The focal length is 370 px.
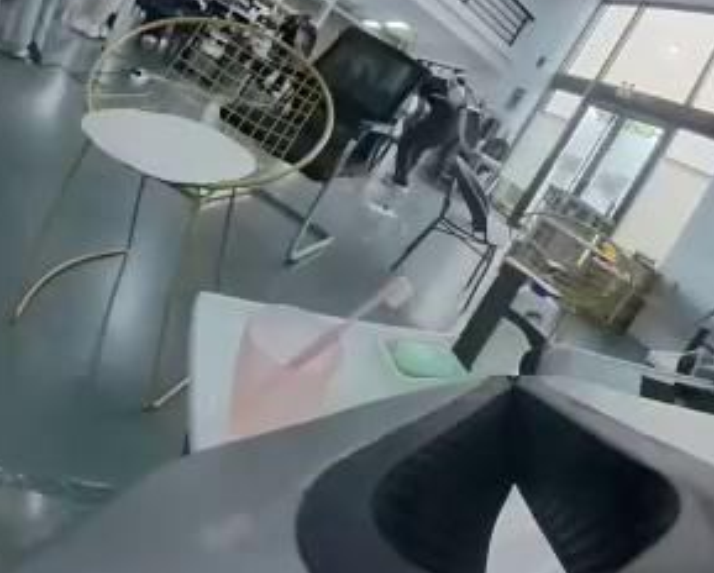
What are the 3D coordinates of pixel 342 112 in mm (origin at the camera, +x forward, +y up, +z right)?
(1530, 730, -97)

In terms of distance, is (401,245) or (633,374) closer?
(633,374)

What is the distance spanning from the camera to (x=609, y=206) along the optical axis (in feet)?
12.353

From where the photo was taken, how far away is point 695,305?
2554 mm

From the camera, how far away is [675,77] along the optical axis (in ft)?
9.790

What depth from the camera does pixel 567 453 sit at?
78 millimetres

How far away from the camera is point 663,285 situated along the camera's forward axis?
2.845 meters

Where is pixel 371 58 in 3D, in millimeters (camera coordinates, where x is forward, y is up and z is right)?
(1505, 1006, 8)

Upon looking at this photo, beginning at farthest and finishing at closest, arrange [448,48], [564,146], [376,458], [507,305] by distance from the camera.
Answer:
1. [448,48]
2. [564,146]
3. [507,305]
4. [376,458]

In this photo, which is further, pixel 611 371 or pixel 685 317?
pixel 685 317

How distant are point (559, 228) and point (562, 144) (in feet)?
7.376

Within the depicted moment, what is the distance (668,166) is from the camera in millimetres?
3093

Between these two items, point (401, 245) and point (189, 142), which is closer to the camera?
point (189, 142)

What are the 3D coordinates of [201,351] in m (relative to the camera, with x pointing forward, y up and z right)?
(0.377, -0.064, -0.148)

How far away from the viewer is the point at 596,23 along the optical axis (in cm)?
412.0

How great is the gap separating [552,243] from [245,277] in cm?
284.3

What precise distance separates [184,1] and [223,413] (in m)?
4.403

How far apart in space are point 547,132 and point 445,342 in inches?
214.79

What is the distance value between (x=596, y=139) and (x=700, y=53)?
188.7 centimetres

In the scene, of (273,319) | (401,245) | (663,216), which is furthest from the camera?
(663,216)

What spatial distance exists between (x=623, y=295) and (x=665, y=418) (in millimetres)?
3730

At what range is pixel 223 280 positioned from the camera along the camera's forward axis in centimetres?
130.7

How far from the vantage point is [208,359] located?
0.375 metres
